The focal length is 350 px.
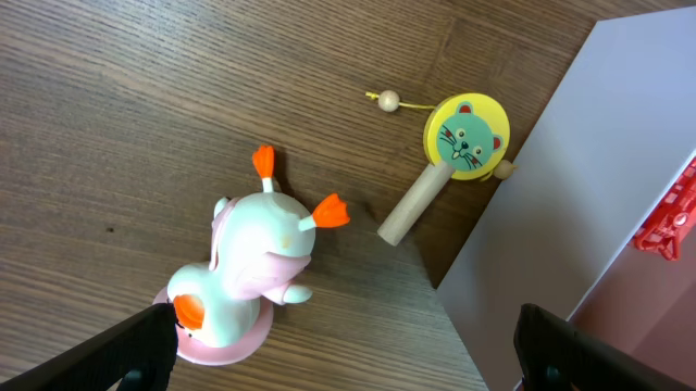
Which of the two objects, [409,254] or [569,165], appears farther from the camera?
[409,254]

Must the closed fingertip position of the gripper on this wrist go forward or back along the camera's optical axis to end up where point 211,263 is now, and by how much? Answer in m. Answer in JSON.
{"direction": "forward", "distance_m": 0.094}

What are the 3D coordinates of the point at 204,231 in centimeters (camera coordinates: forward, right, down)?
(21.8, -8.9, 2.2)

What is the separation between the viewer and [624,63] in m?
0.165

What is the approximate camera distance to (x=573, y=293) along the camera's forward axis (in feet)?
0.485

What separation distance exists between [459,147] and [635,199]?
87mm

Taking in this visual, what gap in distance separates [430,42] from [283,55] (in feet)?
0.261

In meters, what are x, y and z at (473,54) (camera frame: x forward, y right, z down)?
(0.195, 0.069, -0.079)

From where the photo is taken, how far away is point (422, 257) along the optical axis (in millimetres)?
238

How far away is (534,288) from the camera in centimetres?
16.9

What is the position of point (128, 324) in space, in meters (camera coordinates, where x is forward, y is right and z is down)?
(0.077, -0.049, 0.028)

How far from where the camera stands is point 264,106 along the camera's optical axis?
0.195 metres

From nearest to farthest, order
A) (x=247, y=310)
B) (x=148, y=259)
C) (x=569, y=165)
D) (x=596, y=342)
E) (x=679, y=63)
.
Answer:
(x=596, y=342)
(x=679, y=63)
(x=569, y=165)
(x=247, y=310)
(x=148, y=259)

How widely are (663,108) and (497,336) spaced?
0.124 meters

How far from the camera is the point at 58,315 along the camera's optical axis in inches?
9.03

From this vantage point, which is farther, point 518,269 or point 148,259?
point 148,259

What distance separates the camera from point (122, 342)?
0.239 ft

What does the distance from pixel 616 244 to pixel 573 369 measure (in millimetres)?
90

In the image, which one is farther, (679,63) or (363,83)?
(363,83)

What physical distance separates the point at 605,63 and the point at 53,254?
33.0 centimetres

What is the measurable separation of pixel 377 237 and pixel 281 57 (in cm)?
12.2

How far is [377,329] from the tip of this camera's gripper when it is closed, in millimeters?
174

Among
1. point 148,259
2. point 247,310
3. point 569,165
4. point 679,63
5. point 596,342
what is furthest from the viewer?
point 148,259

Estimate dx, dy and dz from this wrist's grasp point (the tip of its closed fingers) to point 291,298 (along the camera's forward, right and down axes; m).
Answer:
(0.089, -0.029, 0.019)

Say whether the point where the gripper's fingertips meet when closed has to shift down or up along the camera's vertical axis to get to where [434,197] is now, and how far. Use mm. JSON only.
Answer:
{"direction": "up", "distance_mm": 33}

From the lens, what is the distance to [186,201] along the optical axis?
210mm

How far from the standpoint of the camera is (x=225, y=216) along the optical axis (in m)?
0.179
